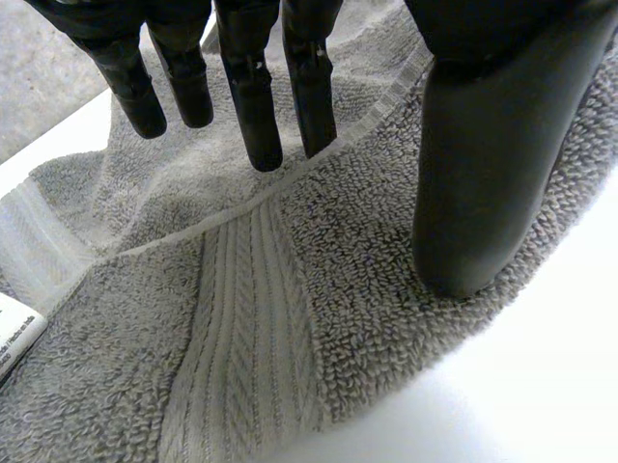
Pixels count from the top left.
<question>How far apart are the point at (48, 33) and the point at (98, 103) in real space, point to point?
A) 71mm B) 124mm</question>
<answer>B</answer>
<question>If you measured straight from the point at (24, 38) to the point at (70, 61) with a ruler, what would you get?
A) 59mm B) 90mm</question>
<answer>A</answer>
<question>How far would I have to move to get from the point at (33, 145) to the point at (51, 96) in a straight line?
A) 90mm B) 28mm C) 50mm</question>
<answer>A</answer>
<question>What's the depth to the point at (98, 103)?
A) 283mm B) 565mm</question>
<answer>B</answer>
